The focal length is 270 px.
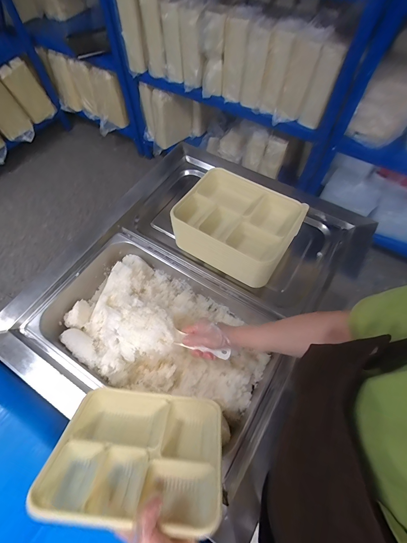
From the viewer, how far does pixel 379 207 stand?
1.353 meters

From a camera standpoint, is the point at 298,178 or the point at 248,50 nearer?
the point at 248,50

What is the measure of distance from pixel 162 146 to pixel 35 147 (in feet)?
2.807

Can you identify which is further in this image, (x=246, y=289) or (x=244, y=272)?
(x=246, y=289)

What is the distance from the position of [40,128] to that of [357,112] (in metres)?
1.839

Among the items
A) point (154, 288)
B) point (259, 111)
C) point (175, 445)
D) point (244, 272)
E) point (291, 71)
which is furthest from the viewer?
point (259, 111)

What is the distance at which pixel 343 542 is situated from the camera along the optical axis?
185 millimetres

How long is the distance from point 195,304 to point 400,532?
527mm

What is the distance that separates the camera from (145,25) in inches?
46.94

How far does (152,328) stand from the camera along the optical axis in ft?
1.753

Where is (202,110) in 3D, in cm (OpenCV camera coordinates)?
(-0.6, -90.3, 149.7)

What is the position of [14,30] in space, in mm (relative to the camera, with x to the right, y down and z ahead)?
(-1056, -1343, 1493)

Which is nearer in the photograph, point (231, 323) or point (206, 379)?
point (206, 379)

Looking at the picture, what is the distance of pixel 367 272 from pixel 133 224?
141.6cm

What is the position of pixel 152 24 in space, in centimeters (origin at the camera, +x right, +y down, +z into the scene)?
(-22.1, -107.6, 116.5)

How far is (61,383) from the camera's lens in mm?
537

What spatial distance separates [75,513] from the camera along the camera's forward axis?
1.073ft

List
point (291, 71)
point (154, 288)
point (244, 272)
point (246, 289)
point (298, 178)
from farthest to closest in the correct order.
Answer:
point (298, 178) > point (291, 71) > point (154, 288) > point (246, 289) > point (244, 272)

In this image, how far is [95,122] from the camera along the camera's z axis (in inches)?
72.86

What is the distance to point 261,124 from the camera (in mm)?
1247

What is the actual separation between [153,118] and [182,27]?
0.518 meters

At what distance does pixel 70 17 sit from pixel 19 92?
0.566 m

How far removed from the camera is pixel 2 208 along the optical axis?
1.795 metres
